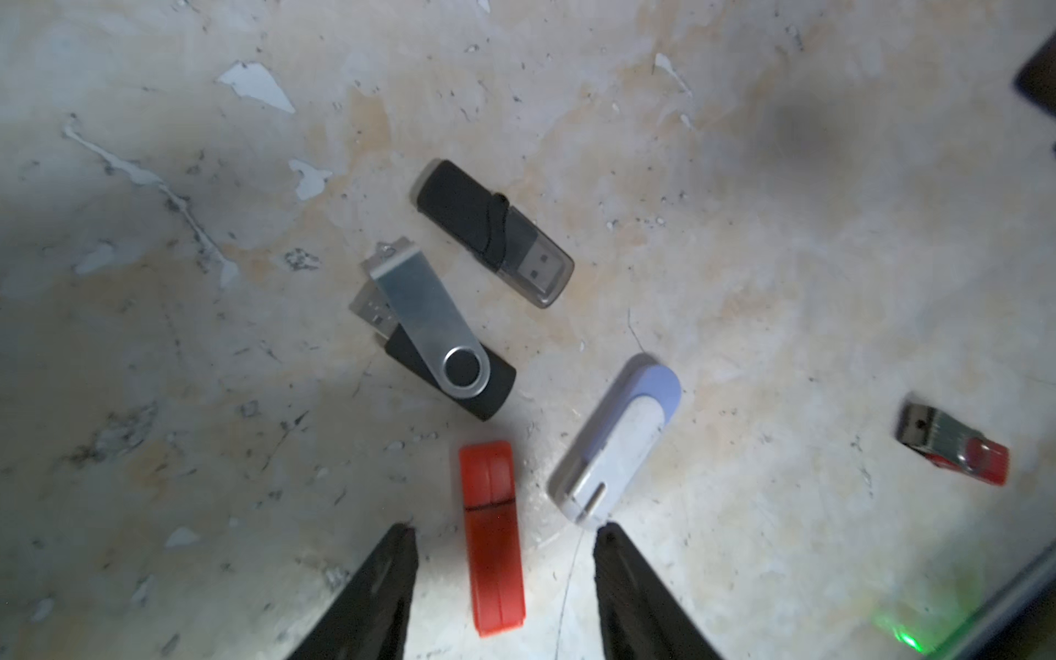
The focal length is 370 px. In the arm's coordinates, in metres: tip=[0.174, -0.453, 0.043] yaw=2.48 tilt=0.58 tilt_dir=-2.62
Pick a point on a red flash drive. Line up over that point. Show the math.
Red flash drive: at (493, 539)
Spot straight below the gripper: (495, 505)
Error right in the picture ~ 0.000 m
Error up in the picture ~ -0.010 m
Picture right, in the arm's axes = (cos(yaw), sin(yaw)) = (cos(2.48), sin(2.48)) = (-0.789, 0.614)
Picture up, in the arm's axes = (-sin(yaw), cos(yaw)) = (-0.614, -0.789)
Move = error right * picture right + error up * picture up = 0.000 * (-0.789, 0.614) + (-0.010) * (-0.614, -0.789) = (0.006, 0.008) m
Target = tip + move = (0.174, -0.453) + (0.006, 0.008) = (0.180, -0.445) m
Length of the move = sqrt(0.006**2 + 0.008**2) = 0.010 m
Already lined up (within 0.02 m)? 0.010 < 0.02, so yes
